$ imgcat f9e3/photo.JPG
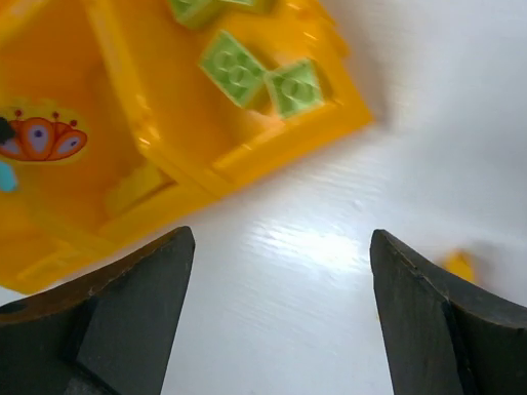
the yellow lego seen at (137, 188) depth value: 31 centimeters.
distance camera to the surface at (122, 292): 10 centimeters.
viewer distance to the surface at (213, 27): 30 centimeters.
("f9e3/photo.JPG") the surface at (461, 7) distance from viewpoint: 23 centimeters.
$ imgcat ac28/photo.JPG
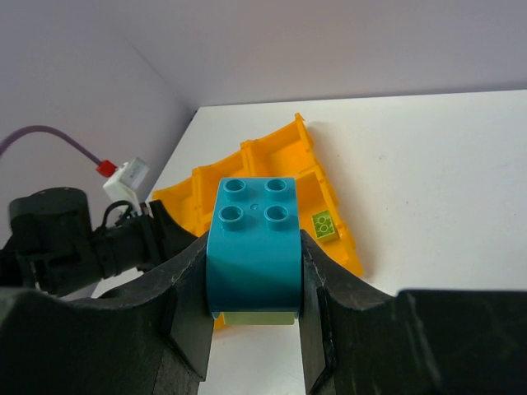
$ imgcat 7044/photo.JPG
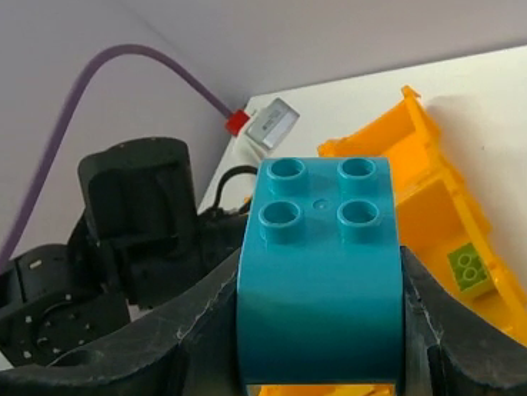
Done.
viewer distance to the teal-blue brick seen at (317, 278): 12 centimeters.
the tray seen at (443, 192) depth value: 52 centimeters.
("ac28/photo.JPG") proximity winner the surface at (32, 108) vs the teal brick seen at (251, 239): The teal brick seen at (251, 239).
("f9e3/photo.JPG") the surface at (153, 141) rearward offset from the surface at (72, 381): 17 centimeters.
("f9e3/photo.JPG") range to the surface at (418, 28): 24 centimeters.
